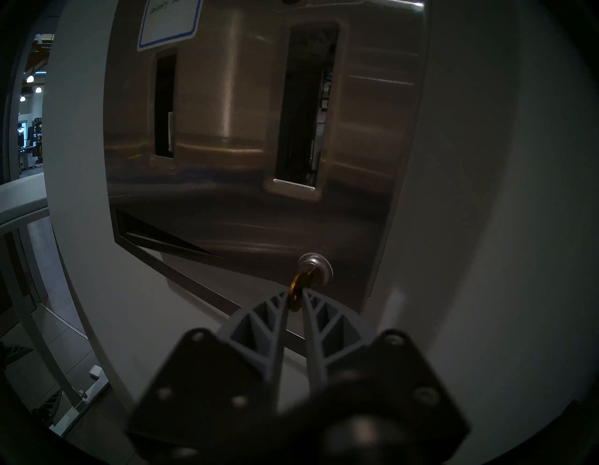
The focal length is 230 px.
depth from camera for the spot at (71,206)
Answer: 35 centimetres, roughly.
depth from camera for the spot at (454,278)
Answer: 24 centimetres, roughly.
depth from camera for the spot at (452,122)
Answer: 19 centimetres, roughly.
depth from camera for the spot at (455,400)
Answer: 29 centimetres, roughly.
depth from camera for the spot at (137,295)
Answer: 37 centimetres, roughly.
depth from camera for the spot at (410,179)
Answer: 22 centimetres, roughly.
